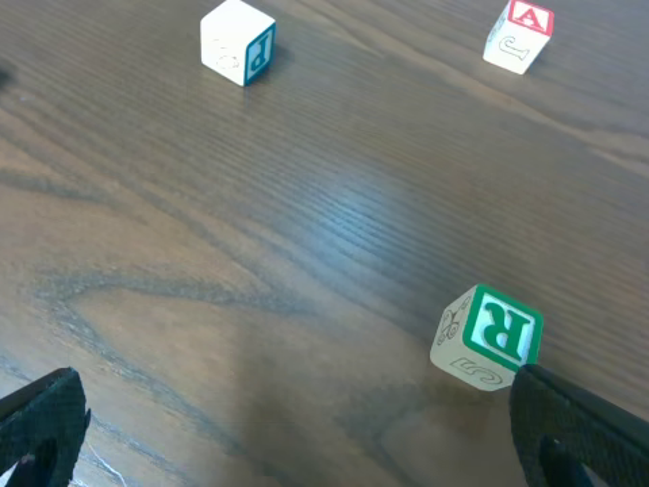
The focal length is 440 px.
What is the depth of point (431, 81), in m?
0.28
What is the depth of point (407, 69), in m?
0.28
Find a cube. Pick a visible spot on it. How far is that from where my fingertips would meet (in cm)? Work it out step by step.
Where the fingertips would meet: pixel (289, 402), depth ~ 9.5 cm
Cube: pixel (521, 33), depth ~ 27.3 cm
Ahead = object depth - fingertip depth = 27.3 - 9.5 = 17.8 cm
Right of the fingertips ~ 14.5 cm
Down from the fingertips ~ -16.6 cm
Straight-line distance = sqrt(ahead**2 + right**2 + down**2) = sqrt(17.8**2 + 14.5**2 + (-16.6)**2) = 28.3 cm
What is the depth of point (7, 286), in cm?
18.3
